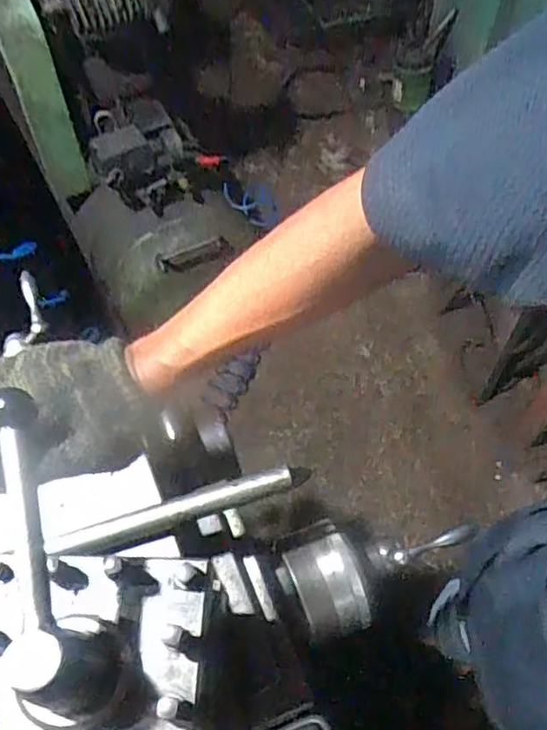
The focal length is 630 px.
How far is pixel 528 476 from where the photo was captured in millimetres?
1438

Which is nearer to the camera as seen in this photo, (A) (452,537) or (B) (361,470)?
(A) (452,537)

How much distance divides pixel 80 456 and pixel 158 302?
0.842 m

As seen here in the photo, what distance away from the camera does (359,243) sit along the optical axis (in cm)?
38.0

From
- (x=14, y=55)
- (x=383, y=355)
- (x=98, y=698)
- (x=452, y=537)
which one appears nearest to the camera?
(x=98, y=698)

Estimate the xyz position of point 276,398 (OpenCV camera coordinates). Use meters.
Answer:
(0.011, 0.092, 1.574)

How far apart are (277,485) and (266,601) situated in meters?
0.117

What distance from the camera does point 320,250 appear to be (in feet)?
1.314

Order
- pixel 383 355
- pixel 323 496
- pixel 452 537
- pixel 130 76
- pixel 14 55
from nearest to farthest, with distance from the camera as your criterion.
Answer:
pixel 452 537 → pixel 14 55 → pixel 130 76 → pixel 323 496 → pixel 383 355

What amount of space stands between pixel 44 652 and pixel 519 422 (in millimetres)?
1403

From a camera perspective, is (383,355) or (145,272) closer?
(145,272)

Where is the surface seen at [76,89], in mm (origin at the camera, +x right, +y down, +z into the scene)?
(-333, -459, 1230)

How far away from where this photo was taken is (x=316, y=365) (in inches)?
63.29

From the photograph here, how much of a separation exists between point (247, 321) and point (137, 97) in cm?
98.2

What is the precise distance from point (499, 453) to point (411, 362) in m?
0.334

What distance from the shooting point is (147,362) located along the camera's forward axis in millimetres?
499

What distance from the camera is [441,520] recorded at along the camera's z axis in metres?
1.419

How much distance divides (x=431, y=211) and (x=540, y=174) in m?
0.067

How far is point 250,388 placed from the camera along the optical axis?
1571 mm

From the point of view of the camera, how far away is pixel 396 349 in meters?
1.628

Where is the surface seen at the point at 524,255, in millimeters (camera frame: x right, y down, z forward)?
(123, -51, 310)

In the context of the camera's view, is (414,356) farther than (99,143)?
Yes

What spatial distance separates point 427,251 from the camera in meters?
0.354
